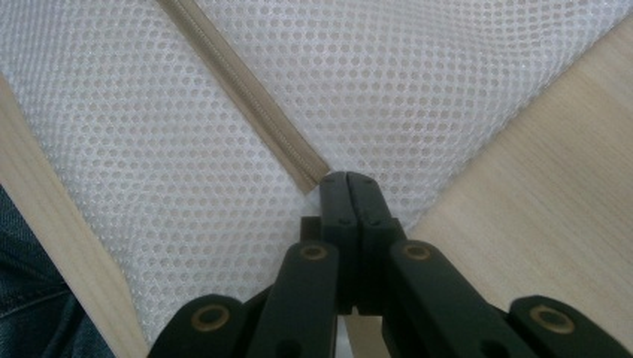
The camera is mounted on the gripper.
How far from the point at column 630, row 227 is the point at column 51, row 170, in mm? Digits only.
208
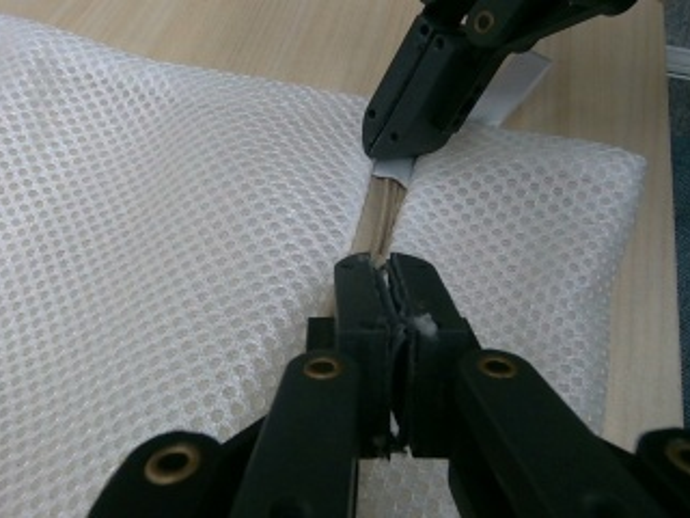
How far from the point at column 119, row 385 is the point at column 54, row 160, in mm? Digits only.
80
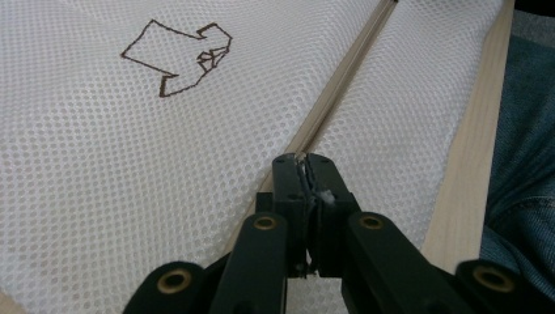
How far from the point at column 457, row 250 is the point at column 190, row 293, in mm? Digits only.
141
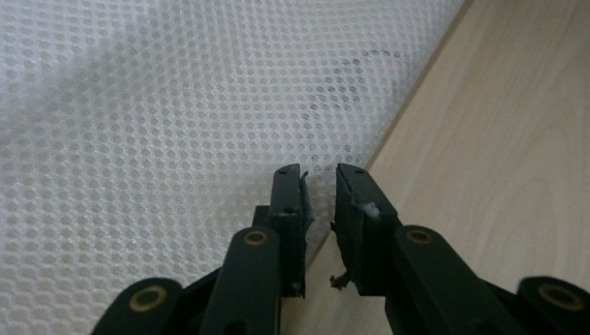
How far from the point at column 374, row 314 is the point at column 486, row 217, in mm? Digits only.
61
